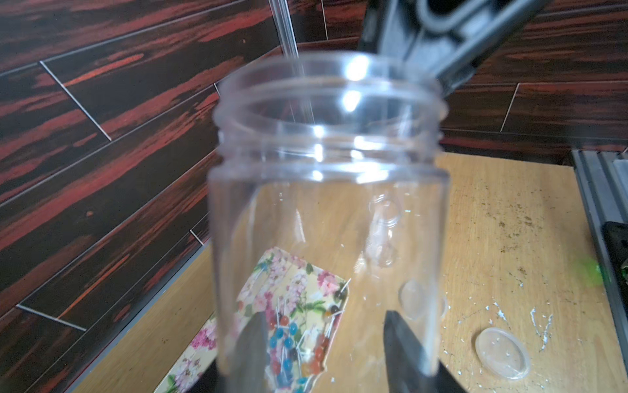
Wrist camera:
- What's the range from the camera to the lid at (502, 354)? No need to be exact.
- roughly 29 centimeters
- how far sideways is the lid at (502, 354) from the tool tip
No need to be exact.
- 24 centimeters right
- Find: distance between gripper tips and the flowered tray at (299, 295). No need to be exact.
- roughly 4 centimeters
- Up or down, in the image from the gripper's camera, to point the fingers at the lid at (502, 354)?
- down
